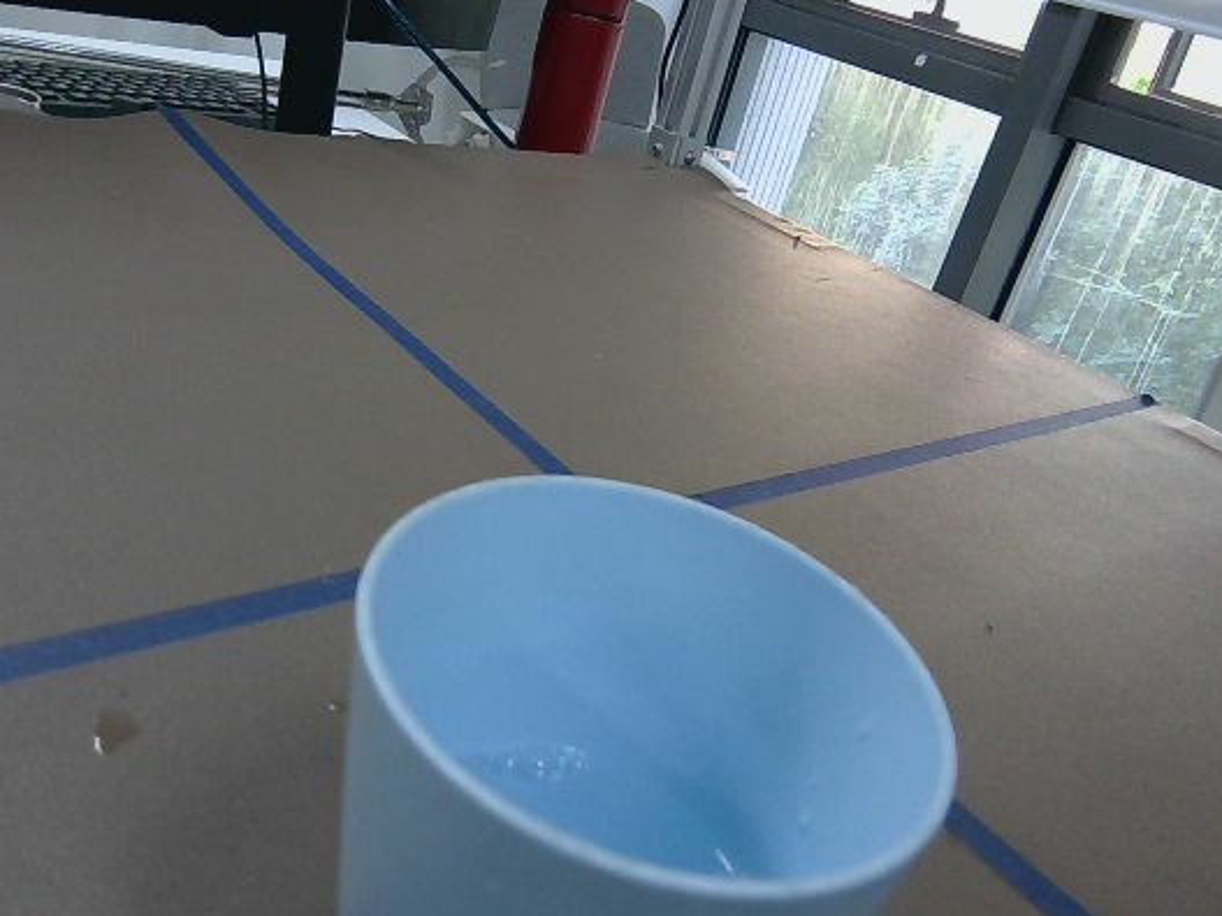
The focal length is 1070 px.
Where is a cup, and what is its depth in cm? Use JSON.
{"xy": [634, 713], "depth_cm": 17.8}
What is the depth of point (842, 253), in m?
0.702
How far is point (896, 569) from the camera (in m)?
0.347
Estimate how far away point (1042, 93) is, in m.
1.901
